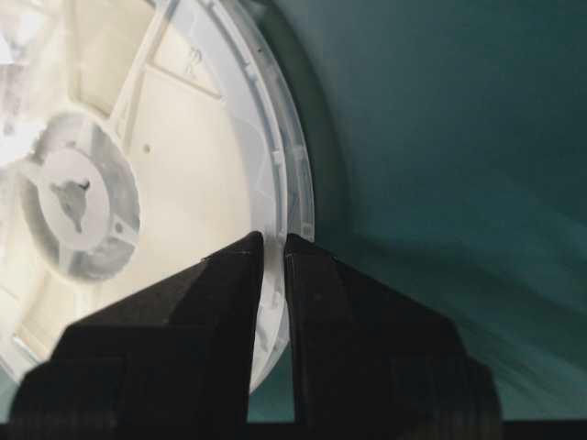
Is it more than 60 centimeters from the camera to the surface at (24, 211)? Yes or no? no
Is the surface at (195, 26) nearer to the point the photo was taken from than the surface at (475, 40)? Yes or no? no
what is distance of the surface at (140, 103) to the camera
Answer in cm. 19.7 centimeters
